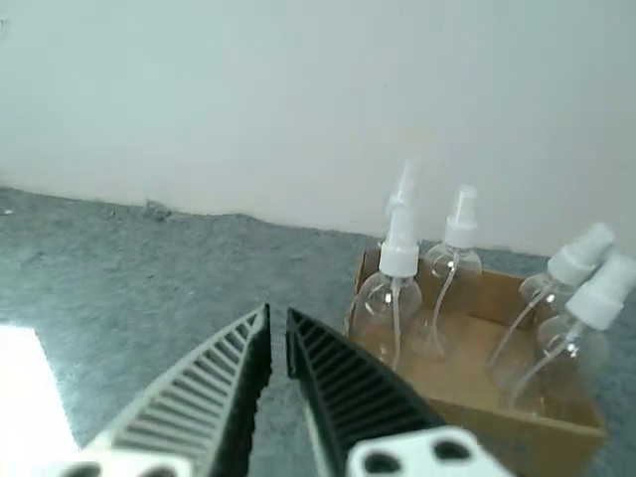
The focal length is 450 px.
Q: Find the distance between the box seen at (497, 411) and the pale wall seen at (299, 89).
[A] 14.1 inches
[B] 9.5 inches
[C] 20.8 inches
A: [A]
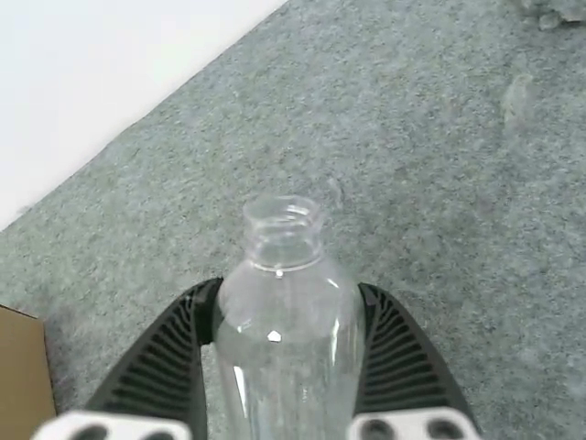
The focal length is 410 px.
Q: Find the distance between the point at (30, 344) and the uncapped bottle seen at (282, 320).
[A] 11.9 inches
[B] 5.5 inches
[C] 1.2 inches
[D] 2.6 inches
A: [A]
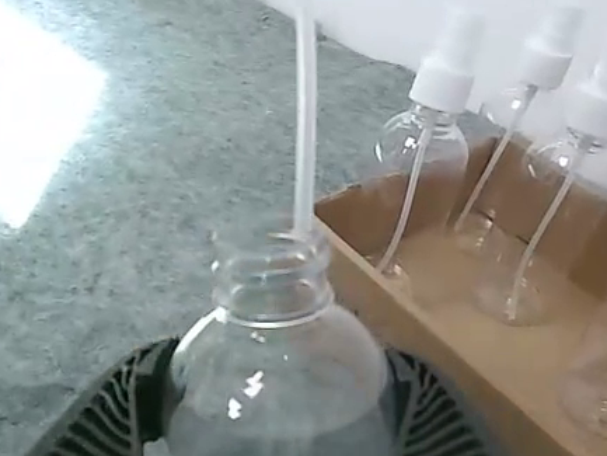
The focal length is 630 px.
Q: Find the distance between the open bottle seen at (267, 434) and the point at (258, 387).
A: 0.3 inches
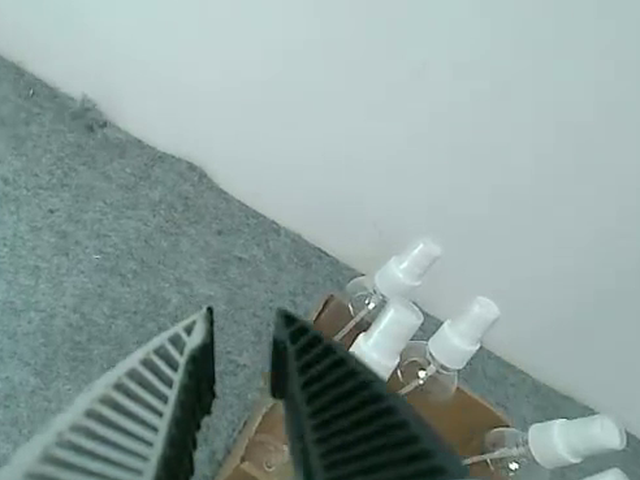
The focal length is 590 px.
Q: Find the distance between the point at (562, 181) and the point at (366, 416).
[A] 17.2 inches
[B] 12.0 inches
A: [A]
